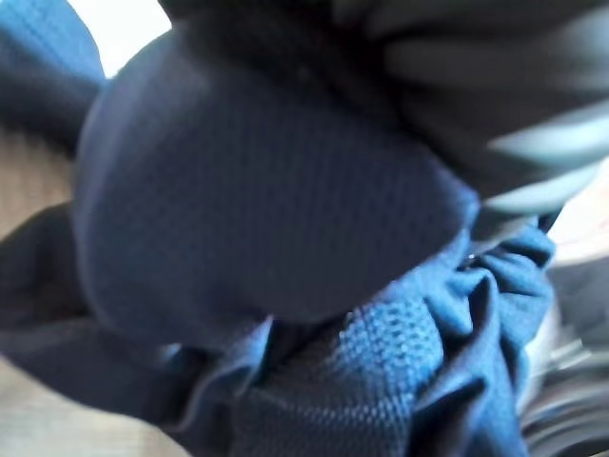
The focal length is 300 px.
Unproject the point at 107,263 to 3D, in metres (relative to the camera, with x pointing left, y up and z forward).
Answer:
(0.046, -0.004, 0.068)

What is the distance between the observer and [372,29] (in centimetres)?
5.1

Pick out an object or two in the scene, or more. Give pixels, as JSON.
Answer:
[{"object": "blue mesh fabric", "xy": [286, 239]}]

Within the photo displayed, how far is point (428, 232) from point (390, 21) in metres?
0.037

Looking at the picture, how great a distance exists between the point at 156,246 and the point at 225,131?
0.096 ft

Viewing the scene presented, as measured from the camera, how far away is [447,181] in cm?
5.8

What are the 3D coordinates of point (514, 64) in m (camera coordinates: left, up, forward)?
(-0.031, 0.027, 0.045)

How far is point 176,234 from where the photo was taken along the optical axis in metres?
0.063

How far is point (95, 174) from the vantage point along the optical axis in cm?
6.2

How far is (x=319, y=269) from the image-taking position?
0.207ft

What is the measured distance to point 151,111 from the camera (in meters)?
0.054

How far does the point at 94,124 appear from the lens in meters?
0.064

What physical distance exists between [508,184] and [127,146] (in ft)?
0.252

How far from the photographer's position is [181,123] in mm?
54
